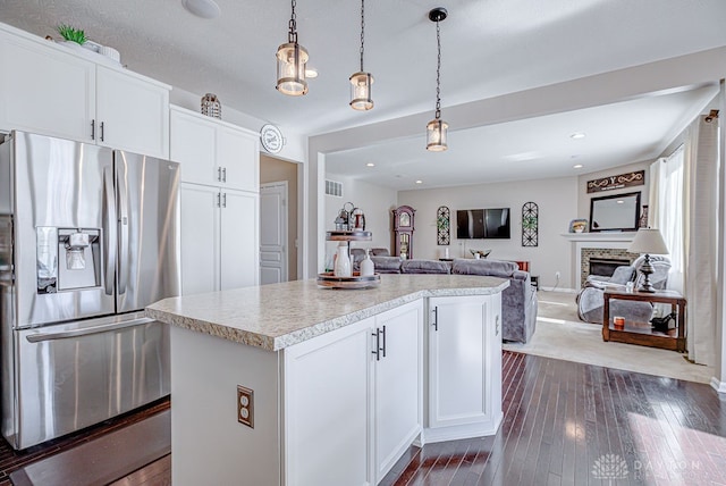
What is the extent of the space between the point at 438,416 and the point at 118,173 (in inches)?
100

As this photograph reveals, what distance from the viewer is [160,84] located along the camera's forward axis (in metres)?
2.64

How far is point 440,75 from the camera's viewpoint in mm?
3197

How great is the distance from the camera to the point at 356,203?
27.4 ft

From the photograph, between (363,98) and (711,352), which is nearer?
(363,98)

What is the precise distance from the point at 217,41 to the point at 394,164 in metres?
4.37

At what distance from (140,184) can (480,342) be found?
249cm

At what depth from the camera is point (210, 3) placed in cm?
223

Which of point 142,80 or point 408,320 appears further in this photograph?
point 142,80

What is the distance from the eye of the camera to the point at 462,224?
30.1ft

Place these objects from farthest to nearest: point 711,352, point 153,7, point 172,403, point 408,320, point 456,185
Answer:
1. point 456,185
2. point 711,352
3. point 153,7
4. point 408,320
5. point 172,403

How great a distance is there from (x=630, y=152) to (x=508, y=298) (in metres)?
4.07

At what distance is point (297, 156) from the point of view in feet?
16.1

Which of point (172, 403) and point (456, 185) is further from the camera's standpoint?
point (456, 185)

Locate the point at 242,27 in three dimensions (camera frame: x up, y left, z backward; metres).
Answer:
(1.53, 0.86, -2.50)

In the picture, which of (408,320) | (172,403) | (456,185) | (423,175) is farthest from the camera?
(456,185)

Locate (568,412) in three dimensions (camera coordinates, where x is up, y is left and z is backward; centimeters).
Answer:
(-118, -143, -245)

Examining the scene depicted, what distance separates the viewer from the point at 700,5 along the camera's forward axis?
2.23m

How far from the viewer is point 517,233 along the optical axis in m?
8.66

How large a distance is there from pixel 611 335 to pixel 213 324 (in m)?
4.61

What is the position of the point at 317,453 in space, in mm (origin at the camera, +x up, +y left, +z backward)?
(-758, 165, -1264)

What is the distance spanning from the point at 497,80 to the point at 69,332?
12.5ft

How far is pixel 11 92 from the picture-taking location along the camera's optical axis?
195cm
